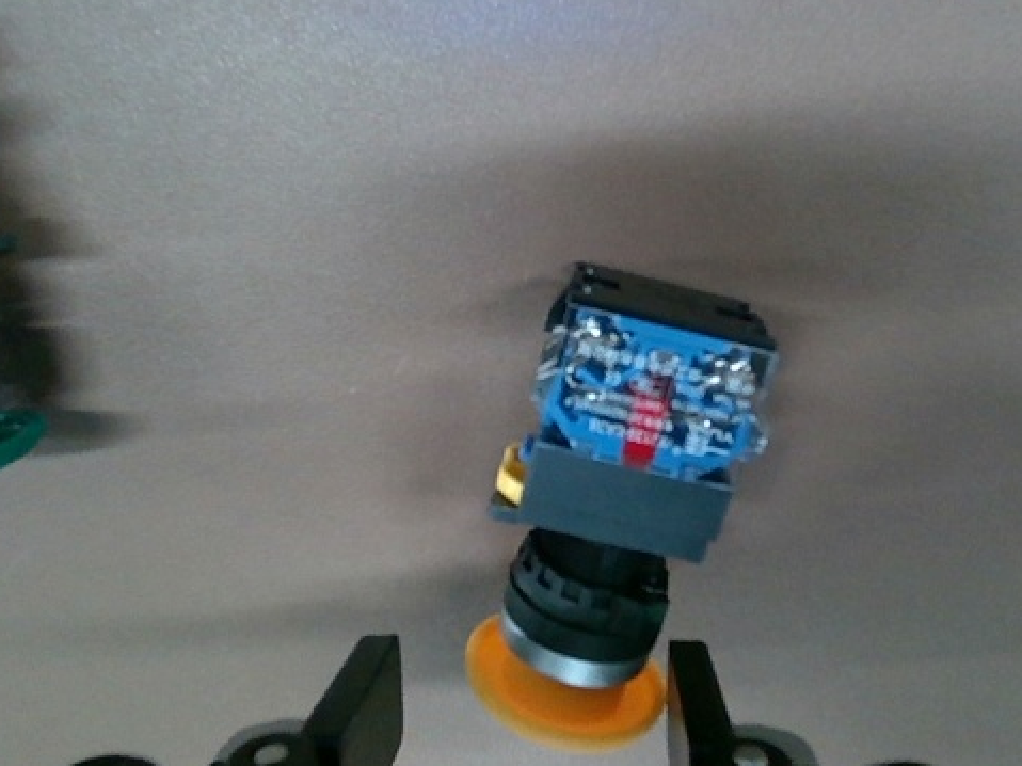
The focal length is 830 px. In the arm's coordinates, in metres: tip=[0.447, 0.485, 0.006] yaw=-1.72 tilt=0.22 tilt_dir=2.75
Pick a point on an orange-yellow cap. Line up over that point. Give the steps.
Orange-yellow cap: at (555, 715)
Spot straight below the gripper: (537, 683)
Gap right in the picture ≈ 0.004 m
Gap up in the picture ≈ 0.006 m, ignoring height (the point only appears below the landing spot because of the viewpoint)
Picture right, in the arm's axes = (cos(yaw), sin(yaw)) = (cos(-1.72), sin(-1.72)) = (-0.149, -0.989)
Picture up, in the arm's axes = (-sin(yaw), cos(yaw)) = (0.989, -0.149)
Move = gap right * picture right + gap up * picture up = 0.004 * (-0.149, -0.989) + 0.006 * (0.989, -0.149) = (0.005, -0.005) m
New position = tip + move = (0.447, 0.485) + (0.005, -0.005) = (0.452, 0.480) m
Length of the move = sqrt(0.005^2 + (-0.005)^2) = 0.007 m
Lined up to begin with (within 0.02 m)? 0.007 < 0.02, so yes
